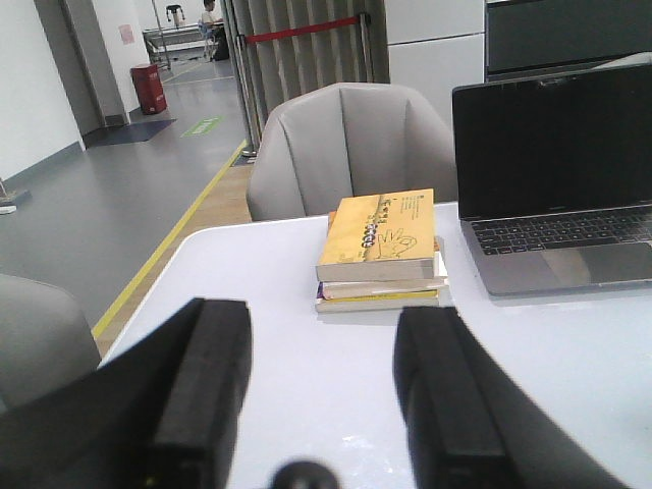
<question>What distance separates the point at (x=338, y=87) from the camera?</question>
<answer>Around 1167 mm.</answer>
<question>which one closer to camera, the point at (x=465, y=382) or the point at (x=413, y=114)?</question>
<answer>The point at (x=465, y=382).</answer>
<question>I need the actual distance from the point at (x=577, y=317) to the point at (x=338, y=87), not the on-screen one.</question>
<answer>Around 778 mm.</answer>
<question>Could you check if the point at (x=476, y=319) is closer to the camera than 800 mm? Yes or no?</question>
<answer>Yes.</answer>
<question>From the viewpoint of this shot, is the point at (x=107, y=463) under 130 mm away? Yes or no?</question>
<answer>Yes.</answer>
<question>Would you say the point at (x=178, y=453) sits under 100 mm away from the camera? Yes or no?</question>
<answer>Yes.</answer>
